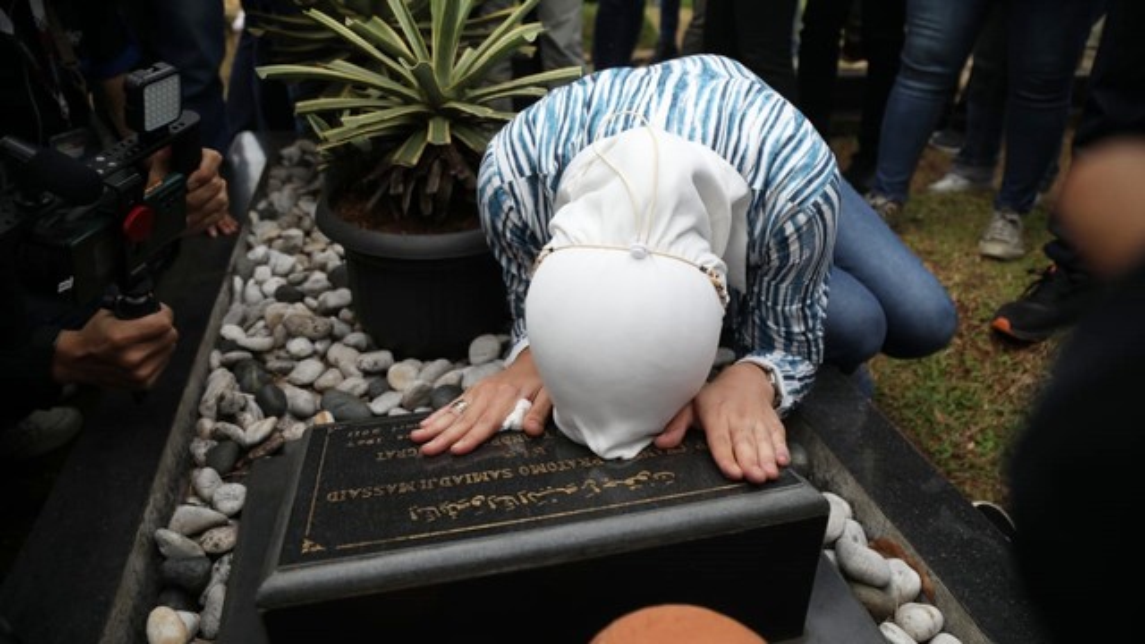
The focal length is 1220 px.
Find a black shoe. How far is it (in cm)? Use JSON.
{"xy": [1045, 306], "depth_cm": 219.3}
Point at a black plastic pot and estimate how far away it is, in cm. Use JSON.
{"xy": [419, 287], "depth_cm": 183.5}
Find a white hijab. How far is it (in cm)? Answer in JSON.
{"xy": [634, 285], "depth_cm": 121.5}
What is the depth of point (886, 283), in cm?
182.7
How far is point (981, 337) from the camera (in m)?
2.279
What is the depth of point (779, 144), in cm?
139.1
